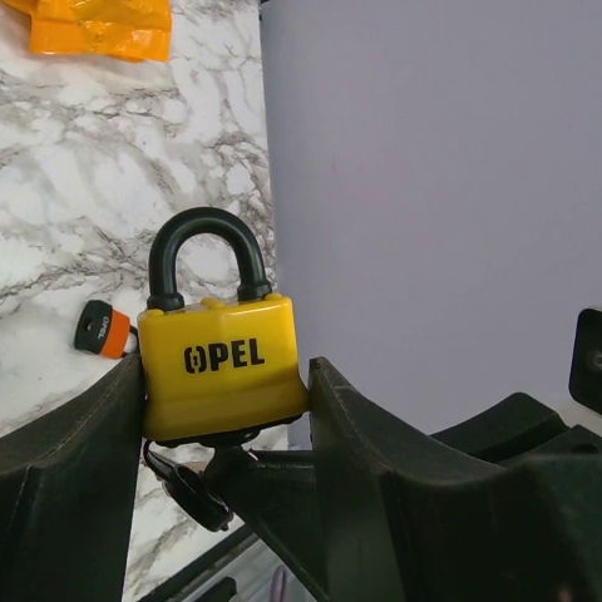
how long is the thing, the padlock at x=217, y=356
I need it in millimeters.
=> 62 mm.
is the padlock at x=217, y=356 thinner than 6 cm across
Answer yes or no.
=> Yes.
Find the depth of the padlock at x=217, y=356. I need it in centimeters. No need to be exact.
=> 13 cm.
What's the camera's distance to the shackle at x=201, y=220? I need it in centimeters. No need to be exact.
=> 14 cm.
